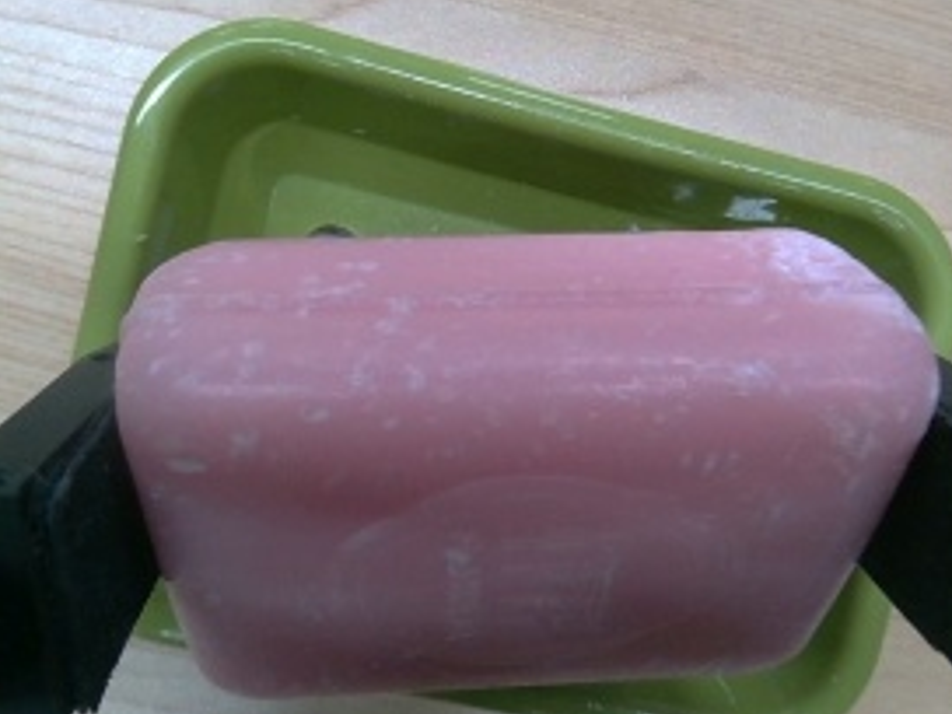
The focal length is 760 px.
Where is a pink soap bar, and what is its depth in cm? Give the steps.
Position in the image: (516, 456)
Edges: (138, 473), (914, 441)
Size in pixels = sqrt((914 - 138)^2 + (473 - 441)^2) = 777 px
True size: about 6.7 cm
Distance from the camera = focal length * true size / size in pixels = 760 * 6.7 / 777 = 6.6 cm
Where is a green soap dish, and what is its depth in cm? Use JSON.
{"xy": [306, 131], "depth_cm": 12.7}
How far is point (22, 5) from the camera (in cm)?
14.0
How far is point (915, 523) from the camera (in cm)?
7.3
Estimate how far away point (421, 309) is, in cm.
6.4
